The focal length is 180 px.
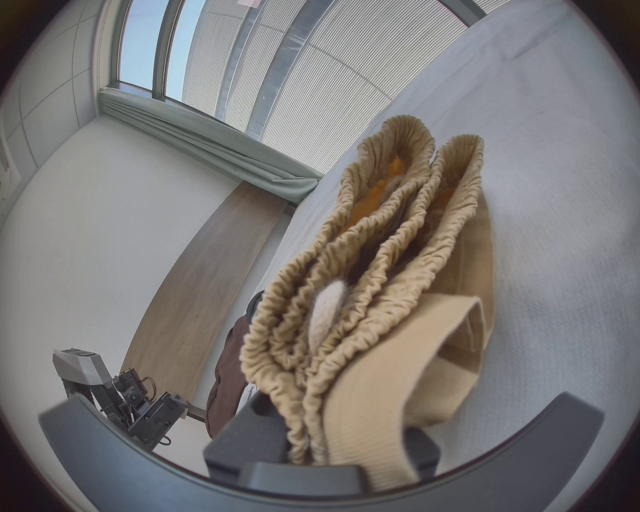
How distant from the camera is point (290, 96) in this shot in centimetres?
79.3

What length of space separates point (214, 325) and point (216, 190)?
92.4 centimetres

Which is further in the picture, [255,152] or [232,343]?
[255,152]

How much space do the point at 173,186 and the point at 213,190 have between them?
29.8cm

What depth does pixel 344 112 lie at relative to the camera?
817 mm

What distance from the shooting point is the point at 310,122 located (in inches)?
35.29

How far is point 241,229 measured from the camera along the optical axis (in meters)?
1.061

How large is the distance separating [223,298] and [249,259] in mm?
274

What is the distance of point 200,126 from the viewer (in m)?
0.875

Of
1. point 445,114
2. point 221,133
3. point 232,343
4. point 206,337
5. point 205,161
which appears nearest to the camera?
point 445,114

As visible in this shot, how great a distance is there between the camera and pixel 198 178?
3.555 feet

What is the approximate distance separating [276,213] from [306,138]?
1.786 feet

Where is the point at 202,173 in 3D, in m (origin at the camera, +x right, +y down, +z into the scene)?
(-0.892, -0.632, 1.117)

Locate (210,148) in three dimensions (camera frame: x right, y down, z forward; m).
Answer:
(-0.750, -0.738, 0.972)

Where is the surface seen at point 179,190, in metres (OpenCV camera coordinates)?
(-0.977, -0.460, 0.981)

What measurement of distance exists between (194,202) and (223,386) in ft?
3.717

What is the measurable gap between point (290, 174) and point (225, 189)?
0.507 m

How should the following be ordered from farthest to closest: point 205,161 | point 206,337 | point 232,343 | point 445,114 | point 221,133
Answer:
point 205,161 > point 221,133 > point 206,337 > point 232,343 > point 445,114

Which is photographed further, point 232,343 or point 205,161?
point 205,161

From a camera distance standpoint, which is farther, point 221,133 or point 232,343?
point 221,133

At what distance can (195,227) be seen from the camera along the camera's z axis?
95.5 centimetres

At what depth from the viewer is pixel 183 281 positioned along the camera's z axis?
0.786 metres

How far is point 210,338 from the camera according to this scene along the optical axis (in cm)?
74.0
